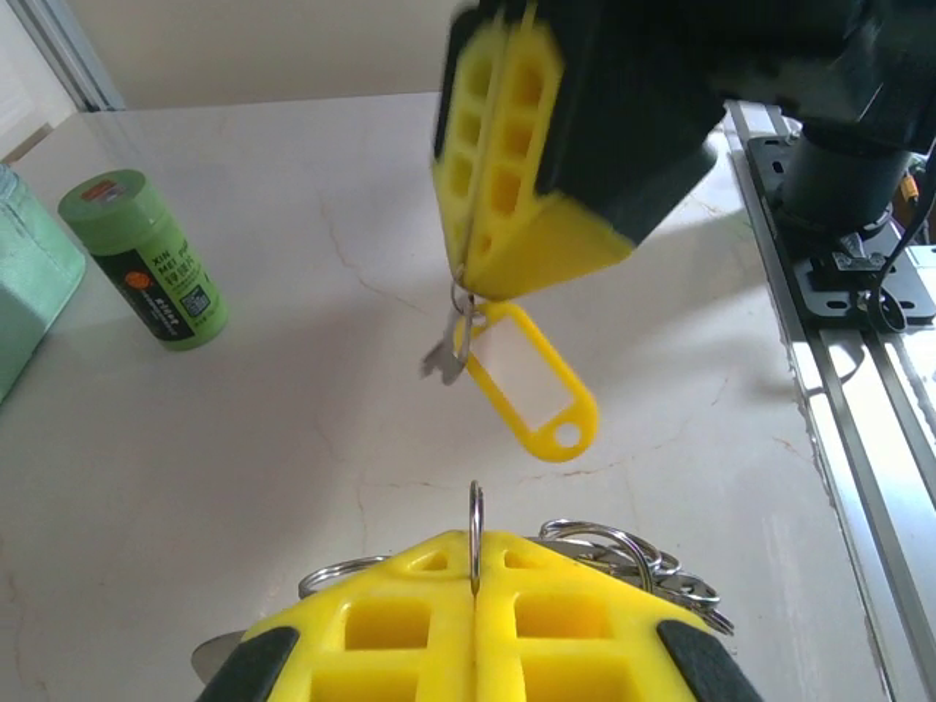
Prompt: Would reaching the pale green case at pixel (22, 293) require the gripper fingertips to move farther than 20 cm in a straight line?
Response: yes

Prompt: Which is it in the photo: is the green cylinder up or down from the yellow key?
Response: up

Prompt: Seen in this image, does the gripper lie right or left of the yellow key?
Response: left

Prompt: In comparison with the green cylinder, is the yellow key positioned left or right in the photo?
Response: right

